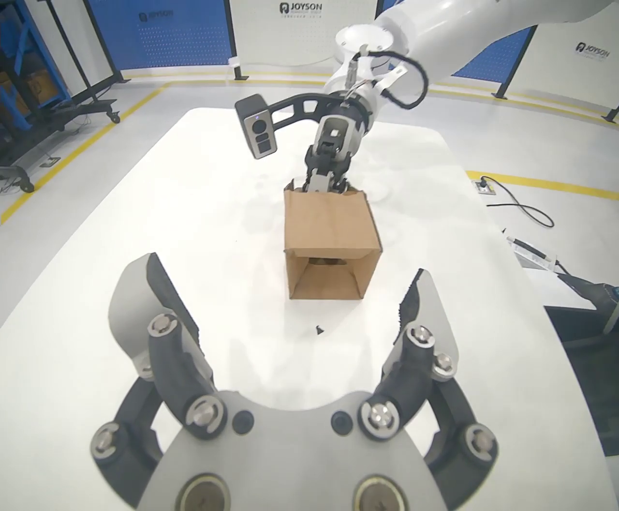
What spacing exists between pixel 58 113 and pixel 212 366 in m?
2.62

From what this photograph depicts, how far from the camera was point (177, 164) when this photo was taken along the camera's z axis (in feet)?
1.31

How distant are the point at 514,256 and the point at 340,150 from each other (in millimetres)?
280

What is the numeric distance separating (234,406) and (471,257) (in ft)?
1.12

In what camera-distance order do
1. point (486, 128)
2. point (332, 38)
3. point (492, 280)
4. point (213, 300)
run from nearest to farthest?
point (213, 300)
point (492, 280)
point (486, 128)
point (332, 38)

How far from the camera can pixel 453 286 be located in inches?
10.49

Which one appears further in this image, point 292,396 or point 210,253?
point 210,253

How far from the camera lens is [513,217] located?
1.21 meters

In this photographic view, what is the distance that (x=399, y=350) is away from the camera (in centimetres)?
8.0

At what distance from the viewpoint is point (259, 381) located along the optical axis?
0.653 ft

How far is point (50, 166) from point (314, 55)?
2570mm

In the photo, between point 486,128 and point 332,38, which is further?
point 332,38

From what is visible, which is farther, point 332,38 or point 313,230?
point 332,38

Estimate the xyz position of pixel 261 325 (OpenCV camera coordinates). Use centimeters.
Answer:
(-3.4, 6.5, 23.0)

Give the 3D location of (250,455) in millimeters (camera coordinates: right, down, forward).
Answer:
(-11, 46, 52)

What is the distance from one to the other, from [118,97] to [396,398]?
11.326ft

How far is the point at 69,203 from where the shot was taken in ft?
4.13

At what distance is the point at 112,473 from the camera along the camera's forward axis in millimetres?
55

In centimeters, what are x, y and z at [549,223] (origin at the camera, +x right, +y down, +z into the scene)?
(141.0, -20.4, 118.4)

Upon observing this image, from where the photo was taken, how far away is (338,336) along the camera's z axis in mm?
226

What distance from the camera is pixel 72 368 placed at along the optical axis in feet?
0.65

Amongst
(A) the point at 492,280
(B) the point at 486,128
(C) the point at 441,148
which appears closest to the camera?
(A) the point at 492,280

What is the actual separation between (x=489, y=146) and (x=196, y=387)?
7.874 ft
